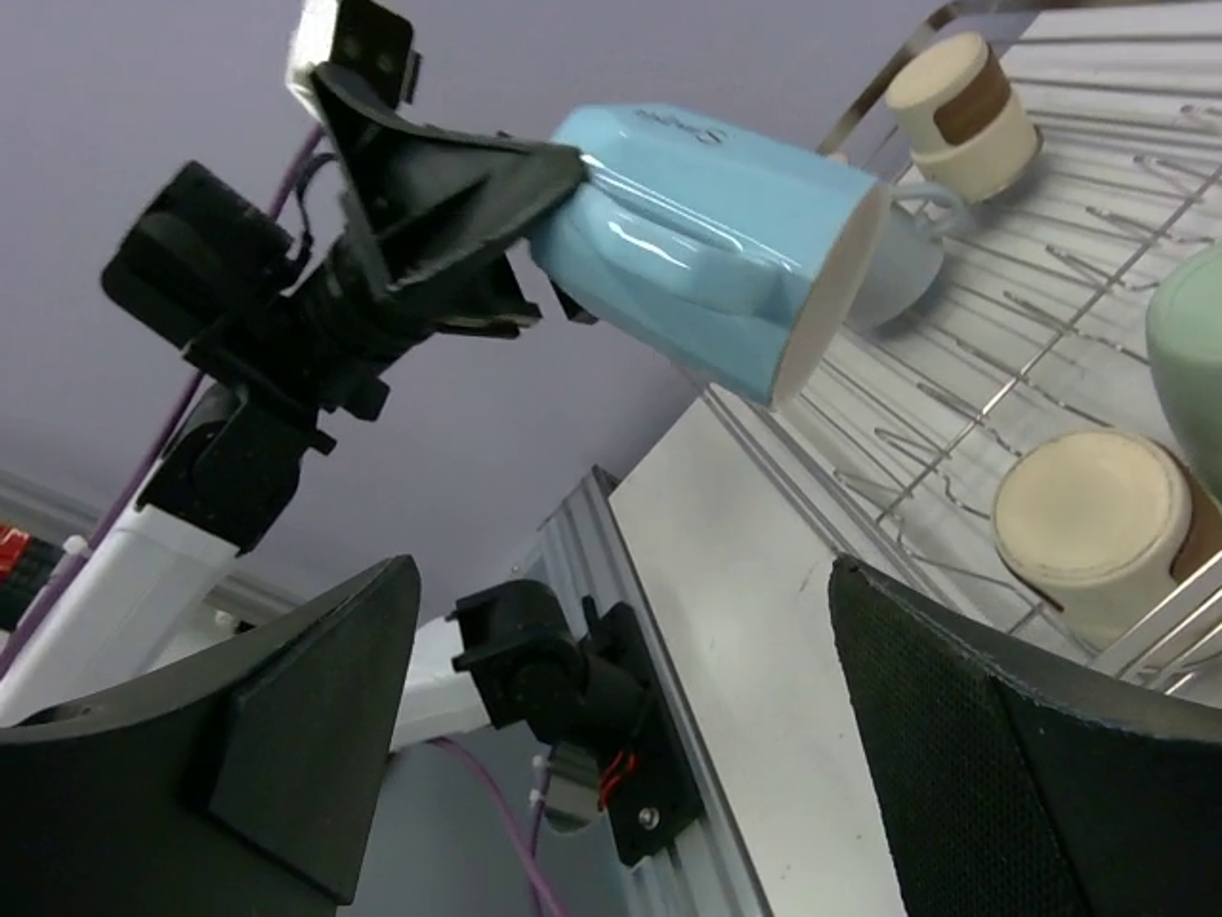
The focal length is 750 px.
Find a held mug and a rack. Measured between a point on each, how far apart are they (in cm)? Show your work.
Held mug: pixel (707, 239), depth ≈ 22.3 cm
Rack: pixel (993, 363), depth ≈ 45.7 cm
Difference across the image ≈ 20.1 cm
Depth difference = 45.7 - 22.3 = 23.4 cm
Straight-line distance = √(difference across the image² + depth difference²) = √(20.1² + 23.4²) = 30.8 cm
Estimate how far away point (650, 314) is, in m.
0.245
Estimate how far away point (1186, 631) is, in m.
0.261
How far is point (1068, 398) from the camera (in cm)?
41.3
